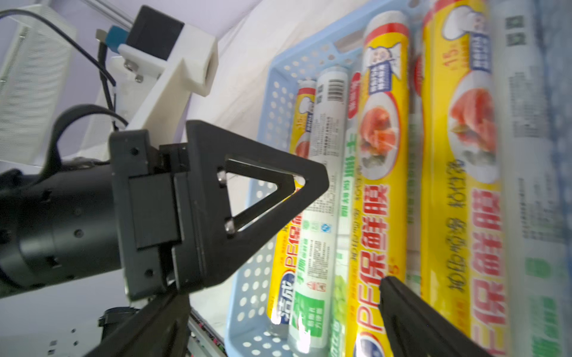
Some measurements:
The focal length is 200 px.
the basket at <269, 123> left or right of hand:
Left.
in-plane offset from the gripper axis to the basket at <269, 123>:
21 millimeters left, 24 millimeters up.
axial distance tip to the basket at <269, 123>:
211 millimeters.
